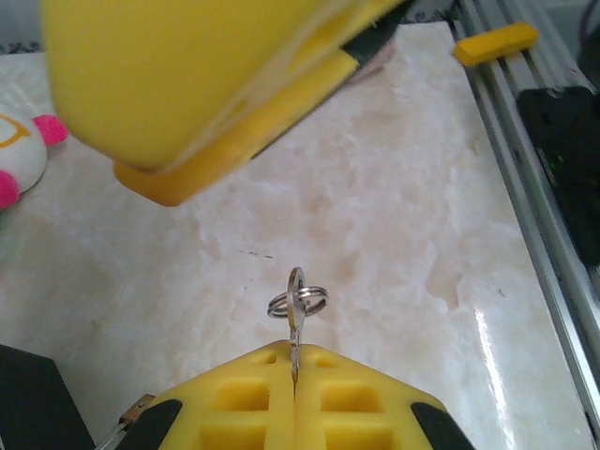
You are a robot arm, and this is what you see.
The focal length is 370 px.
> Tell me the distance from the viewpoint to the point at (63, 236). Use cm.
Its depth is about 34.8 centimeters.
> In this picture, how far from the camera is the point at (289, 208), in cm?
About 34.2 centimeters from the camera.
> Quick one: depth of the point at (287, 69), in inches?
Roughly 1.9 inches from the viewpoint.
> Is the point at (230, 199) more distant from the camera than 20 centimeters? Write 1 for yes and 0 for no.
1
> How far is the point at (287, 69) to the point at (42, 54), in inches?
It comes to 24.1 inches.
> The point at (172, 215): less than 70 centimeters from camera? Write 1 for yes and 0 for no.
1
